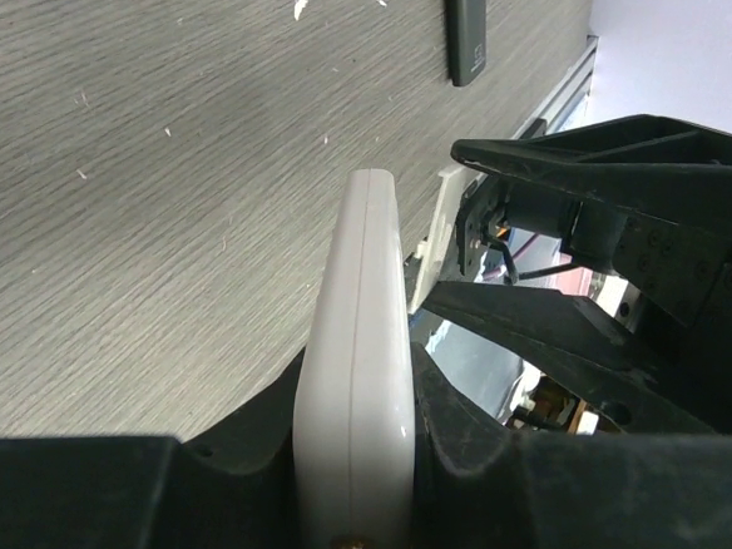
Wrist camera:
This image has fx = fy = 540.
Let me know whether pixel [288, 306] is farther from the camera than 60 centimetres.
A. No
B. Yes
A. No
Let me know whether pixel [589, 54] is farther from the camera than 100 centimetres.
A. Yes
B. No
B. No
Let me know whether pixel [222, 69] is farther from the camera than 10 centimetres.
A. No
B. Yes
B. Yes
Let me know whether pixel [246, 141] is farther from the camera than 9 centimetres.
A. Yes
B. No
A. Yes
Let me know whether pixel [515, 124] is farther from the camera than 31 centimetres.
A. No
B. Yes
B. Yes
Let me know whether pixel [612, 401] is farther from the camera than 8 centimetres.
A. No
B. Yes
B. Yes
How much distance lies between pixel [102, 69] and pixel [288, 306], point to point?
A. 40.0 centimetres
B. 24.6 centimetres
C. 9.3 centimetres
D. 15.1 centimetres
D. 15.1 centimetres
